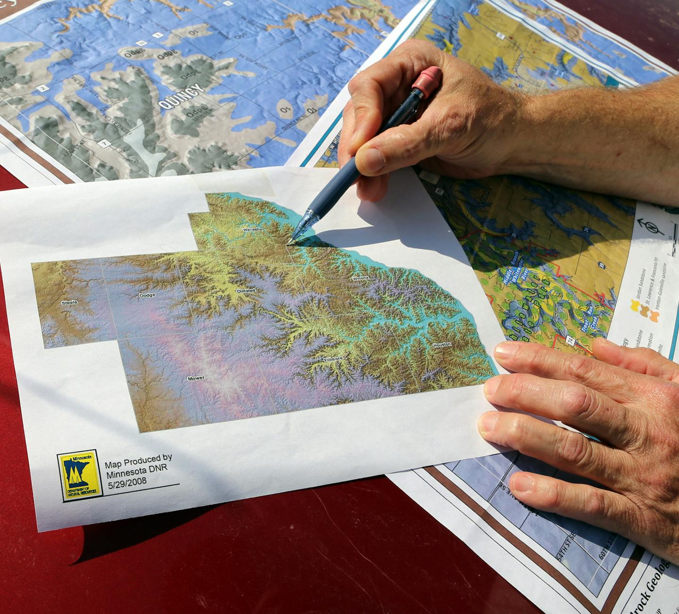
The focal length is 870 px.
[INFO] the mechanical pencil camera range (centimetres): 46.5
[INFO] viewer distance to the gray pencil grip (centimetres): 46.0
